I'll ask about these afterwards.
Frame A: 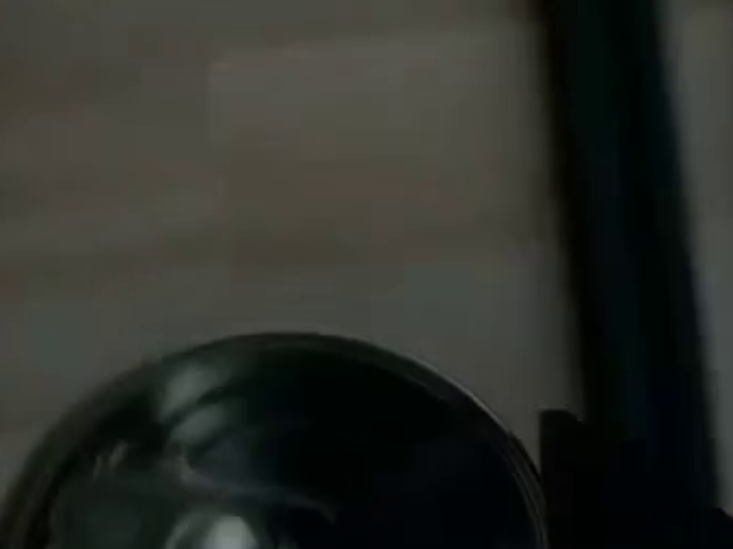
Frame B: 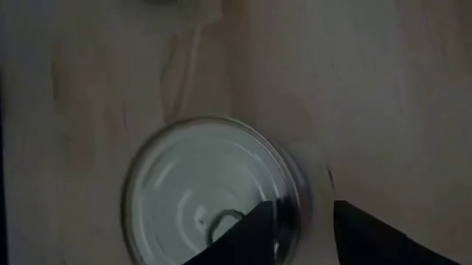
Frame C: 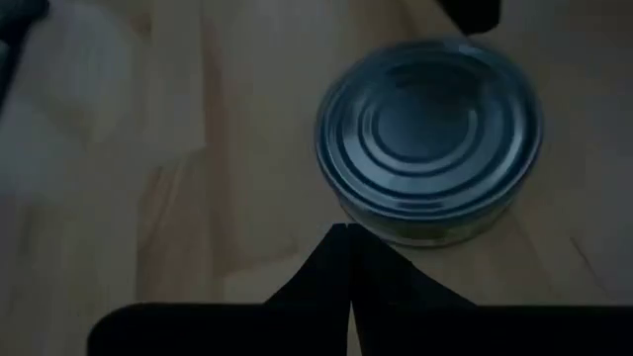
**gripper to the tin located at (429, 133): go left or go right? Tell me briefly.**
Right, as far as I can tell.

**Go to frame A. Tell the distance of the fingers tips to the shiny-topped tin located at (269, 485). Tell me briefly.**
approx 5.6 centimeters

